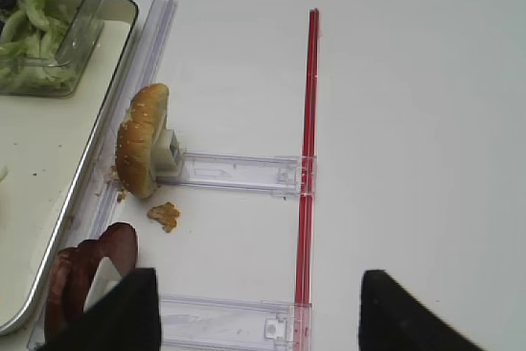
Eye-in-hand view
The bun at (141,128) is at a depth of 33.3 centimetres.
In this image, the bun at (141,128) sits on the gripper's left.
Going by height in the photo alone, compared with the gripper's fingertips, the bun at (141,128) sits higher.
